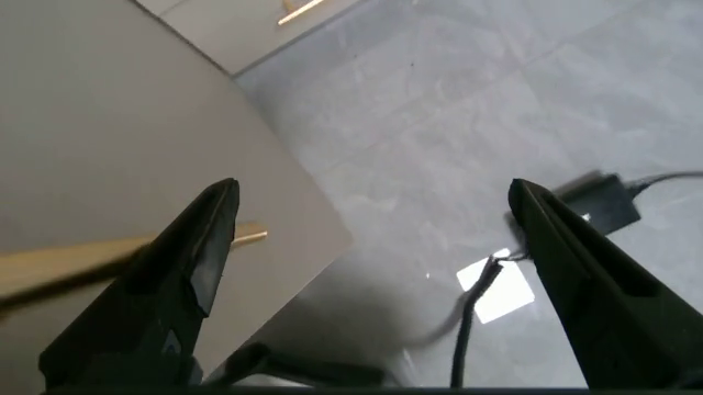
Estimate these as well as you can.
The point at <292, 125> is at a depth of seventy-seven centimetres.
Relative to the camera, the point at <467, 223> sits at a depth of seventy-one centimetres.
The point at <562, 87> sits sixty-nine centimetres from the camera.
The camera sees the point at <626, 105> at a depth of sixty-seven centimetres.
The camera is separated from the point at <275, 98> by seventy-seven centimetres.
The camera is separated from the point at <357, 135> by seventy-five centimetres.
